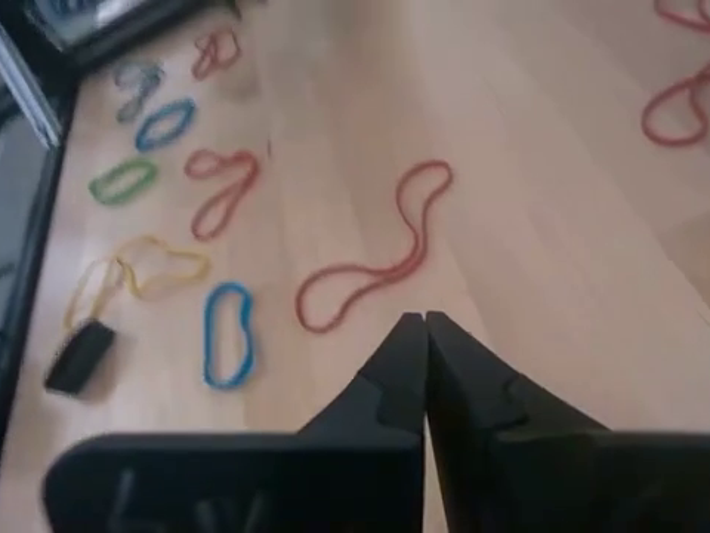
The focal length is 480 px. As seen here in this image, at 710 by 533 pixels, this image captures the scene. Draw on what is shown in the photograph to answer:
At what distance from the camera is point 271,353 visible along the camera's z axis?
0.935 feet

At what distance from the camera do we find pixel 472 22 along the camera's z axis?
36.5 cm

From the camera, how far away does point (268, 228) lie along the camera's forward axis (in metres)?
0.339

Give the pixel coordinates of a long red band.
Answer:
(408, 267)

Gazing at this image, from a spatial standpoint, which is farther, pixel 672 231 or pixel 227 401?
pixel 227 401

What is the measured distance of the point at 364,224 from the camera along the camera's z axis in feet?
1.006

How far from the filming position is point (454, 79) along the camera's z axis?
0.342m

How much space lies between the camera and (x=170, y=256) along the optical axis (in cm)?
36.5

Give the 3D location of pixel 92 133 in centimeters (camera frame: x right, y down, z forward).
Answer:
(-27.7, -14.0, 51.7)

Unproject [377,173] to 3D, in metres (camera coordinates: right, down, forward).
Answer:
(0.016, -0.062, 0.324)

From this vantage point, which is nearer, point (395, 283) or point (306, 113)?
point (395, 283)

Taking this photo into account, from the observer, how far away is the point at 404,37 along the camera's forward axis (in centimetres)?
38.9

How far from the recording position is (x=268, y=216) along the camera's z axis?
1.131ft

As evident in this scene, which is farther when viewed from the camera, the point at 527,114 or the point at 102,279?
the point at 102,279

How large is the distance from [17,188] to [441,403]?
57.8 cm

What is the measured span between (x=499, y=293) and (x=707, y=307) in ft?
0.299

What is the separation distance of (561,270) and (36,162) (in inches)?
21.50

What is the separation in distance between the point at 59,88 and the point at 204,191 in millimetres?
330
